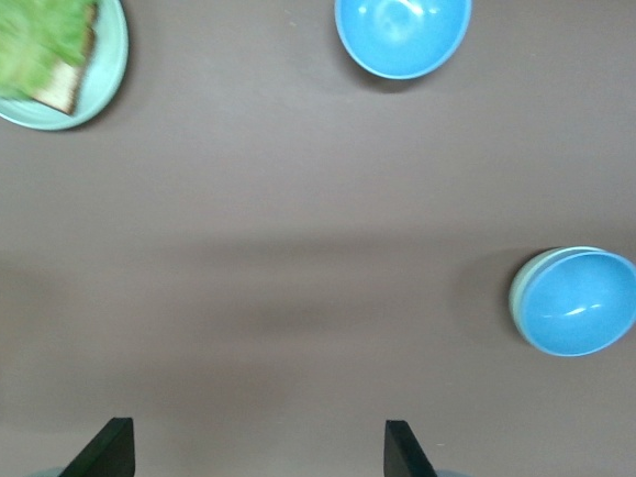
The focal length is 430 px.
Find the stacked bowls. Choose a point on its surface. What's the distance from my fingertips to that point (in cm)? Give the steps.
Where the fingertips would meet: at (261, 429), depth ≈ 16.4 cm
Stacked bowls: at (576, 300), depth ≈ 53.7 cm
Ahead = object depth - fingertip depth = 53.7 - 16.4 = 37.3 cm
Right of the fingertips ≈ 37.7 cm
Down from the fingertips ≈ -2.1 cm
Distance = sqrt(ahead^2 + right^2 + down^2) = sqrt(37.3^2 + 37.7^2 + (-2.1)^2) = 53.1 cm
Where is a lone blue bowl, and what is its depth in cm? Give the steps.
Pixel: (403, 34)
Edges: (341, 40), (461, 40)
Size in the image = 461 - 341 = 120 px
Actual size ≈ 12.3 cm
Depth = focal length * actual size / size in the image = 430 * 12.3 / 120 = 44.1 cm
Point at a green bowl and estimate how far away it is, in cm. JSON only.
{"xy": [520, 295], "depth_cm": 51.7}
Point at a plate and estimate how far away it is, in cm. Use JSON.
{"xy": [109, 66], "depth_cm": 47.9}
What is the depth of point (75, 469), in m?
0.12
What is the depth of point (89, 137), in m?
0.51
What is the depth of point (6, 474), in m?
0.63
